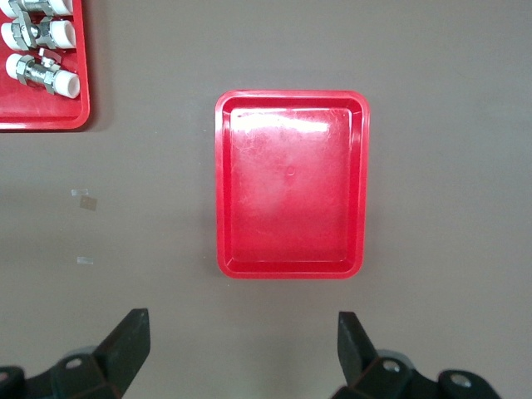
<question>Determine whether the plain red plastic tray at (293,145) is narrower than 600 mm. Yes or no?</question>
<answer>yes</answer>
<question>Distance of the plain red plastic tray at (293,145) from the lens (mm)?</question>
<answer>583 mm</answer>
